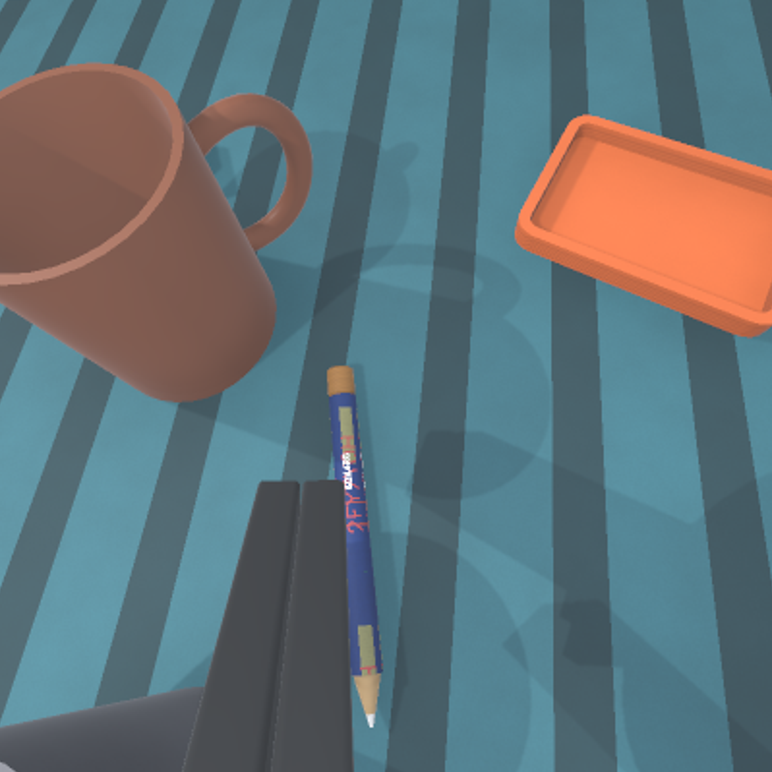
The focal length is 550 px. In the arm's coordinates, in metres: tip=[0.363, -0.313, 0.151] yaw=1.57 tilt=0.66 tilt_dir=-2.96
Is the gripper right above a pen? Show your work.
Pen: at (356, 538)
Spot straight below the gripper: (338, 534)
Error right in the image: about 0.008 m
Error up in the image: about -0.003 m
Image right, in the arm's axes = (cos(yaw), sin(yaw)) = (cos(1.57), sin(1.57)) = (0.001, 1.000)
Image up, in the arm's axes = (-sin(yaw), cos(yaw)) = (-1.000, 0.001)
Move = error right * image right + error up * image up = 0.008 * (0.001, 1.000) + (-0.003) * (-1.000, 0.001) = (0.003, 0.008) m
Target = tip + move = (0.363, -0.313) + (0.003, 0.008) = (0.366, -0.305) m
Distance to move = sqrt(0.003^2 + 0.008^2) = 0.009 m
Lined up (within 0.02 m)? 0.009 < 0.02, so yes
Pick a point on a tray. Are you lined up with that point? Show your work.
Tray: at (672, 223)
Spot straight below the gripper: (338, 534)
Error right in the image: about 0.140 m
Error up in the image: about 0.116 m
Image right, in the arm's axes = (cos(yaw), sin(yaw)) = (cos(1.57), sin(1.57)) = (0.001, 1.000)
Image up, in the arm's axes = (-sin(yaw), cos(yaw)) = (-1.000, 0.001)
Move = error right * image right + error up * image up = 0.140 * (0.001, 1.000) + 0.116 * (-1.000, 0.001) = (-0.116, 0.140) m
Target = tip + move = (0.363, -0.313) + (-0.116, 0.140) = (0.247, -0.173) m
Distance to move = sqrt((-0.116)^2 + 0.140^2) = 0.182 m
Lined up (within 0.02 m)? 0.182 >= 0.02, so no
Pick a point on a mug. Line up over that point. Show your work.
Mug: at (80, 188)
Spot straight below the gripper: (338, 534)
Error right in the image: about -0.085 m
Error up in the image: about 0.113 m
Image right, in the arm's axes = (cos(yaw), sin(yaw)) = (cos(1.57), sin(1.57)) = (0.001, 1.000)
Image up, in the arm's axes = (-sin(yaw), cos(yaw)) = (-1.000, 0.001)
Move = error right * image right + error up * image up = -0.085 * (0.001, 1.000) + 0.113 * (-1.000, 0.001) = (-0.113, -0.085) m
Target = tip + move = (0.363, -0.313) + (-0.113, -0.085) = (0.250, -0.398) m
Distance to move = sqrt((-0.113)^2 + (-0.085)^2) = 0.141 m
Already lined up (within 0.02 m)? 0.141 >= 0.02, so no
